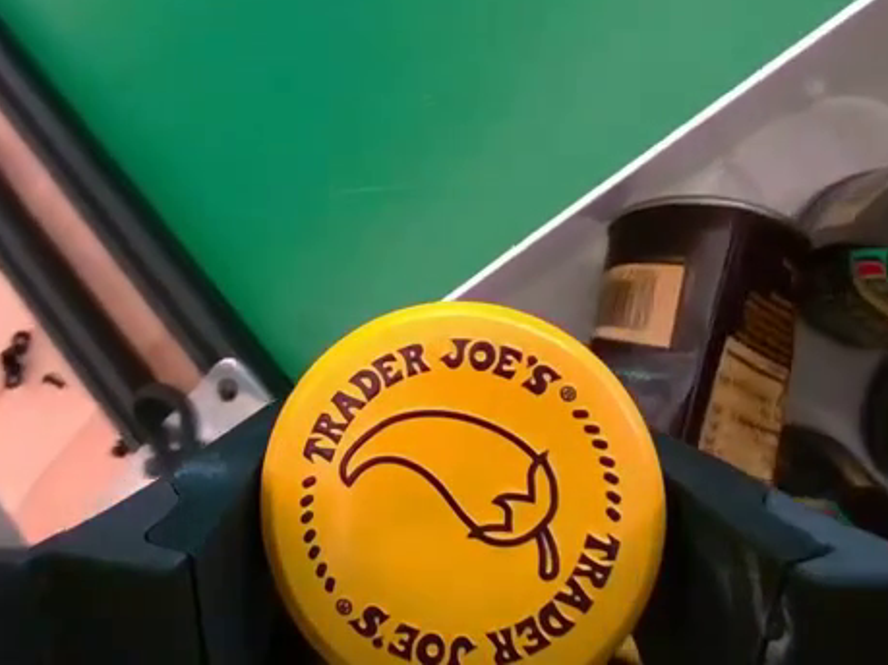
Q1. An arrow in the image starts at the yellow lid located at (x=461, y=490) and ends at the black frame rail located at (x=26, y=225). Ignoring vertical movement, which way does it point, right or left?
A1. Left.

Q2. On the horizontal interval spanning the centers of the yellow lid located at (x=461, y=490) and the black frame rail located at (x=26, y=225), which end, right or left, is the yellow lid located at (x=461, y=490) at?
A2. Right.

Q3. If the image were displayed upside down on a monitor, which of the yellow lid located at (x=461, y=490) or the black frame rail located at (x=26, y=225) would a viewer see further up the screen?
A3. The yellow lid.

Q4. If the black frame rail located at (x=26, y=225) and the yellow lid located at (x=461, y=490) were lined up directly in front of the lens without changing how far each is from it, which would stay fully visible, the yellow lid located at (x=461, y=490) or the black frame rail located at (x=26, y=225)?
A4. The yellow lid.

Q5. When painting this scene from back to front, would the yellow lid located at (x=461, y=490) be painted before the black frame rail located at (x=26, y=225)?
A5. No.

